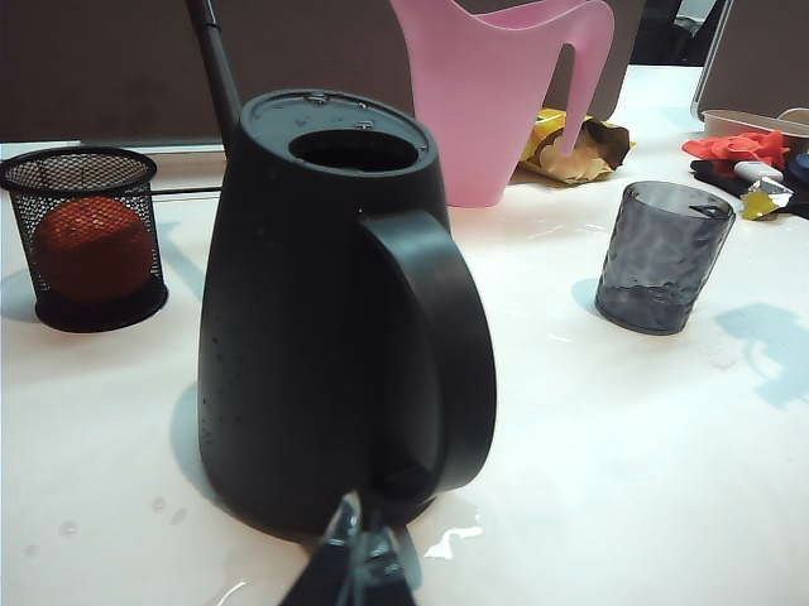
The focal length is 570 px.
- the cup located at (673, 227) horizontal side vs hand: right
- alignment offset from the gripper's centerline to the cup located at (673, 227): right by 7.3 in; down by 2.7 in
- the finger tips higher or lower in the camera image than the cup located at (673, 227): lower
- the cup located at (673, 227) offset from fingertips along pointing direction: 12.3 in
